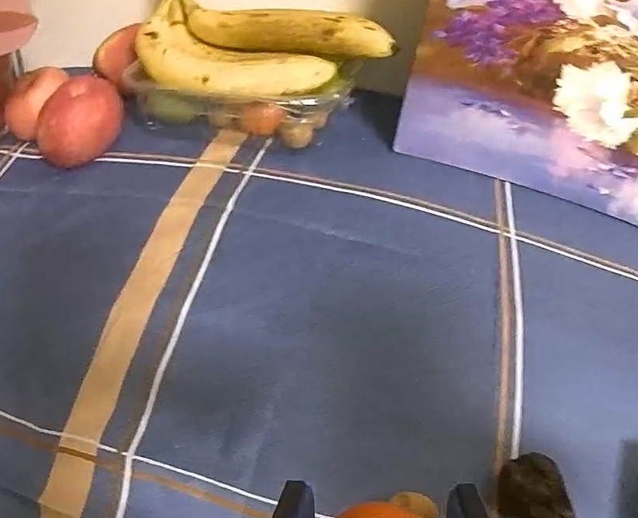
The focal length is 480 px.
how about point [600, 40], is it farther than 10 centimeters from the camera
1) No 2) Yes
2
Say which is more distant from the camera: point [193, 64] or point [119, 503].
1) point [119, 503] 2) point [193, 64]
2
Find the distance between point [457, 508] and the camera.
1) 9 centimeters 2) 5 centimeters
1
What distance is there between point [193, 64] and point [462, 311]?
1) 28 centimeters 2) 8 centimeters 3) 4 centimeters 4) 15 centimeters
1
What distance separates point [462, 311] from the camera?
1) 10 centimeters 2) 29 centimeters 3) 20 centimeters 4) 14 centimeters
2
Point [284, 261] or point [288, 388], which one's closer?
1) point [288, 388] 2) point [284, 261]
1
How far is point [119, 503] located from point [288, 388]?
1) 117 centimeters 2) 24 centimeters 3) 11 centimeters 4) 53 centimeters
3
